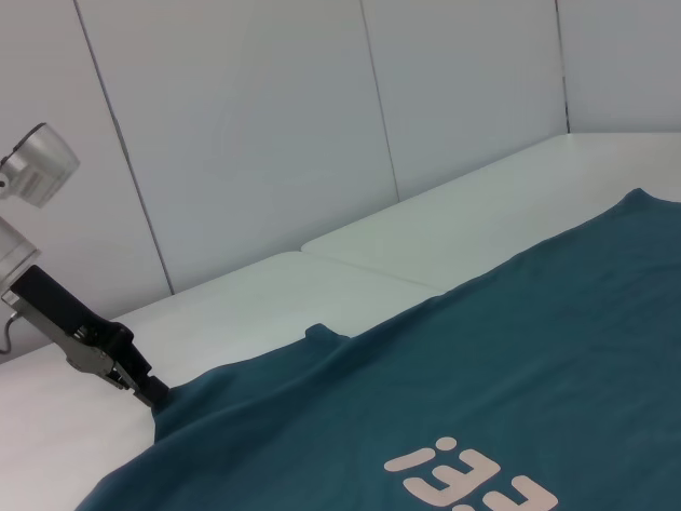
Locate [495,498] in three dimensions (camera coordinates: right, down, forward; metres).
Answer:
(0.088, 0.138, 0.372)

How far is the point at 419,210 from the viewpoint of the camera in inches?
38.66

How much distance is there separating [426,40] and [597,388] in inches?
27.27

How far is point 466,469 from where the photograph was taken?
1.318 feet

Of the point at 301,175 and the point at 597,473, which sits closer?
the point at 597,473

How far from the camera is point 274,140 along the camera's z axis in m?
0.910

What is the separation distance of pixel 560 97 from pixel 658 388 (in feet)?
2.774

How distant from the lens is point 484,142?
1.116 meters

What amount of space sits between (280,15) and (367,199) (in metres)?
0.298

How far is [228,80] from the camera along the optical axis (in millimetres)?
857

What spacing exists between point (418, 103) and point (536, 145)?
28.5cm

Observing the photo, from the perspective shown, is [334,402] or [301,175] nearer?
[334,402]

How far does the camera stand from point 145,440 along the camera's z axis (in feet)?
1.737

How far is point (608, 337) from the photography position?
20.34 inches

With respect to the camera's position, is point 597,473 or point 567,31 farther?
point 567,31

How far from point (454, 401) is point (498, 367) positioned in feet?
0.180

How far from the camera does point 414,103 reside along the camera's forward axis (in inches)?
40.22

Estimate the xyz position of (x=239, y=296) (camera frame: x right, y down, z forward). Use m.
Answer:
(-0.124, 0.050, 0.802)

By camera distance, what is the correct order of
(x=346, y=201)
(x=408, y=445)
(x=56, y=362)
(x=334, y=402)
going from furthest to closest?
(x=346, y=201)
(x=56, y=362)
(x=334, y=402)
(x=408, y=445)

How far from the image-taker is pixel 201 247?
35.06 inches

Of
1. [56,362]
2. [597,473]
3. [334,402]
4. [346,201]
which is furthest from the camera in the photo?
[346,201]

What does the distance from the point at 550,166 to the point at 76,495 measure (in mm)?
824

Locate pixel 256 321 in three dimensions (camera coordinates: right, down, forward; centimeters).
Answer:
(-9.2, 7.2, 71.4)
